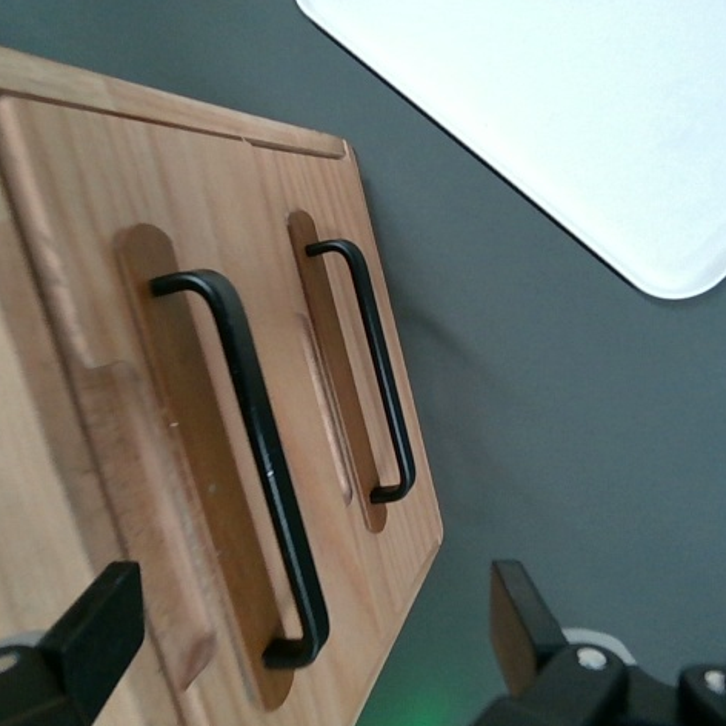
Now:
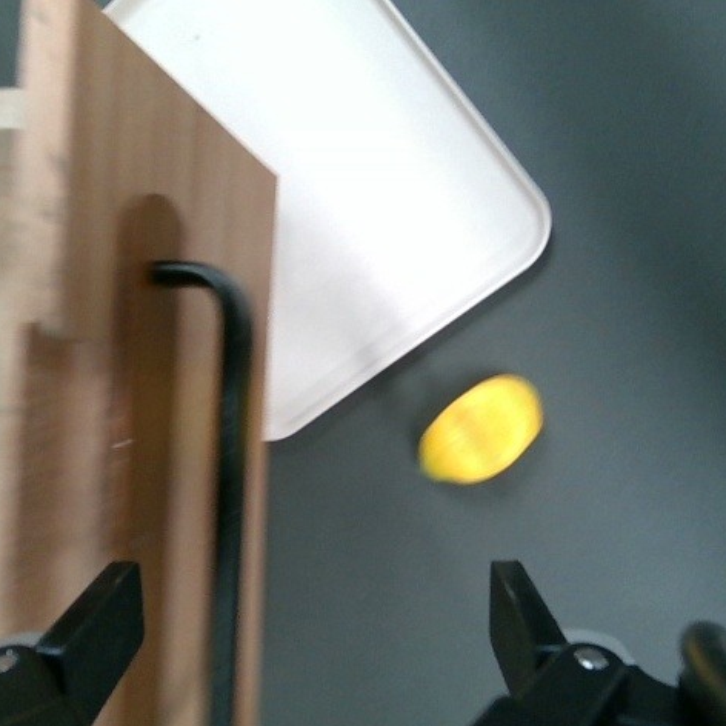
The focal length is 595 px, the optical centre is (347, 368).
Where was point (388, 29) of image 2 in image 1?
out of view
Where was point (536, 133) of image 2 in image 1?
out of view
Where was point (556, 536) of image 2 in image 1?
out of view
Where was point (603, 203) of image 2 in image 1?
out of view
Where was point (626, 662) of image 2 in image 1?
on the gripper
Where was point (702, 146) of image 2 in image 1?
out of view
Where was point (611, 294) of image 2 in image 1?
out of view
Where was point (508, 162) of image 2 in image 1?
out of view
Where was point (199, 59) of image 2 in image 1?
out of view
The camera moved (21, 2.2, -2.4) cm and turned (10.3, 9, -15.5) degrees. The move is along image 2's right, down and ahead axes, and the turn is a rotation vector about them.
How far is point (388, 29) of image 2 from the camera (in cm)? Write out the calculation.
In image 1: out of view, so can't triangulate
Depth by eye ≈ 42.3 cm
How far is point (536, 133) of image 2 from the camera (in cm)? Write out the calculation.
In image 1: out of view, so can't triangulate
Depth by eye ≈ 39.8 cm
